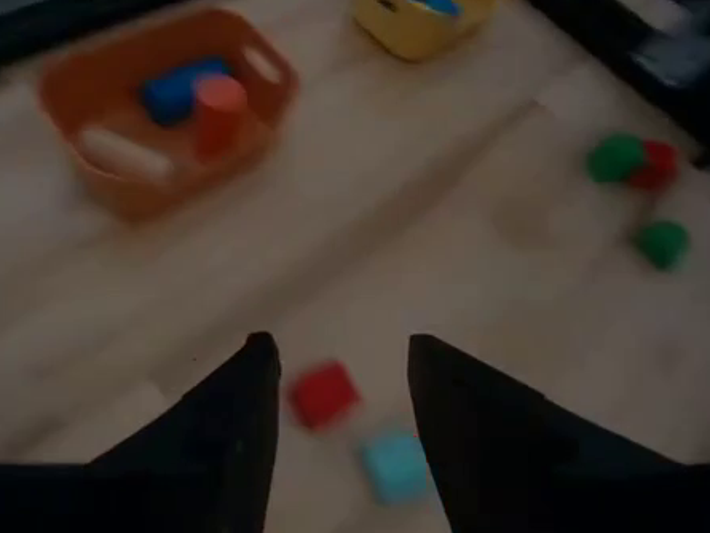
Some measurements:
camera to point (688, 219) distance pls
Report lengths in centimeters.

48.7 cm

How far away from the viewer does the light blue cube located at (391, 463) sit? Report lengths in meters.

0.291 m

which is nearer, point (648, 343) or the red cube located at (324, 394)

the red cube located at (324, 394)

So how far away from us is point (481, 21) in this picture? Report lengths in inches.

19.3 in

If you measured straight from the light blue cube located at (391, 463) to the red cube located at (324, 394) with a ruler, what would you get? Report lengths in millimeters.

54 mm

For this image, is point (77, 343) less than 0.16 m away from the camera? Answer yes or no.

no

